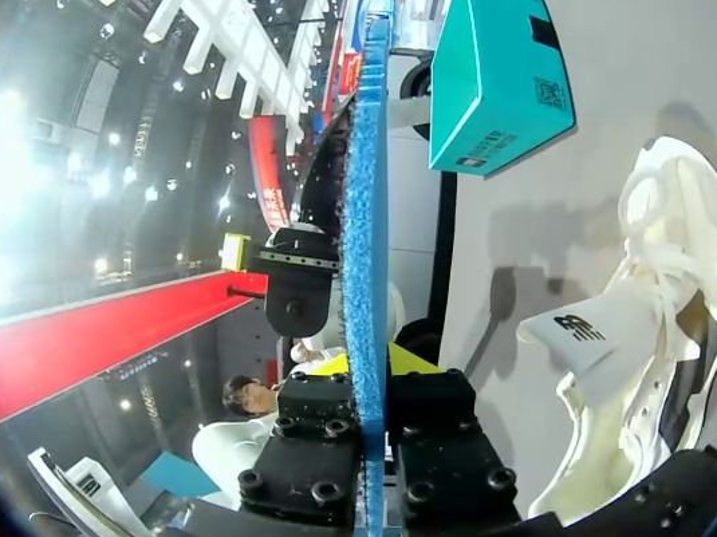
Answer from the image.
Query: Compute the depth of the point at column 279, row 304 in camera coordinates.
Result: 27.4 centimeters
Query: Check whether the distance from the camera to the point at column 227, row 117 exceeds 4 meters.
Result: yep
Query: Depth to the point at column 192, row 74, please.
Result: 379.8 centimeters
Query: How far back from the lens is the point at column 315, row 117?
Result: 541.9 centimeters
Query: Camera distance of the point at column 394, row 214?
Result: 256.0 centimeters
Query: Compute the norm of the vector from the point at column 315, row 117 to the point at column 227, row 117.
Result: 195.9 centimeters
